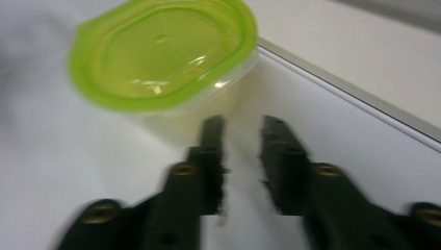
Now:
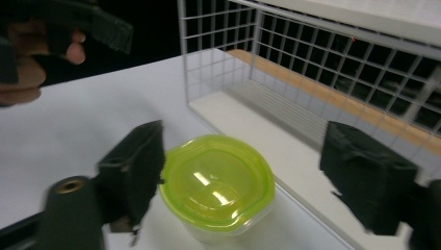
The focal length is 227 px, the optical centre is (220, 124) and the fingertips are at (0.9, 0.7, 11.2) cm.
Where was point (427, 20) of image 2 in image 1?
out of view
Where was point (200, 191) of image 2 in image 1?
[146, 66]
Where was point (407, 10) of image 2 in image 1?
out of view
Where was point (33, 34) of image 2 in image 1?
out of view
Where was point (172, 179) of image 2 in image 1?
[100, 69]
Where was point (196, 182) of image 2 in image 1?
[138, 57]
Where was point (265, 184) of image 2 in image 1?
[242, 31]
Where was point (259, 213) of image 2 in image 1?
[234, 68]
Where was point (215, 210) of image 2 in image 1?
[169, 83]
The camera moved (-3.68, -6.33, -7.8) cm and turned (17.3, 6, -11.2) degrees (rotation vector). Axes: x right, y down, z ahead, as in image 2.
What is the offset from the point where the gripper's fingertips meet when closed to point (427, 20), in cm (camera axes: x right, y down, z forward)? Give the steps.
In image 1: out of view, so can't triangulate
Depth ≈ 20.6 cm
Right of the camera ≈ 19.0 cm
Down from the camera ≈ -9.5 cm
From the fingertips = (right, down, depth) − fingertips = (19.0, -9.5, 20.6) − (0.9, 0.7, 11.2) = (18.1, -10.2, 9.4) cm
Between the fingers? no
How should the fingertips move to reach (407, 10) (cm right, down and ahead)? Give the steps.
In image 1: out of view, so can't triangulate
Depth ≈ 23.3 cm
Right of the camera ≈ 19.4 cm
Down from the camera ≈ -11.8 cm
From the fingertips = (right, down, depth) − fingertips = (19.4, -11.8, 23.3) − (0.9, 0.7, 11.2) = (18.5, -12.5, 12.1) cm
Between the fingers? no
